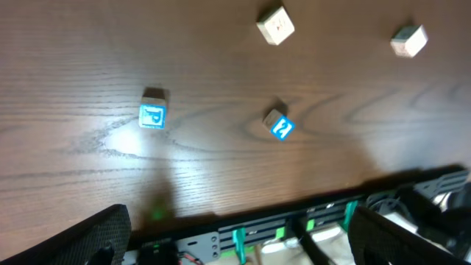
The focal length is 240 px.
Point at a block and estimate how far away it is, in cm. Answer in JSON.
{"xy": [409, 40], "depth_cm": 34.6}
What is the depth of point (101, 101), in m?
0.290
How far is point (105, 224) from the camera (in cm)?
7.9
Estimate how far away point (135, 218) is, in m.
0.368
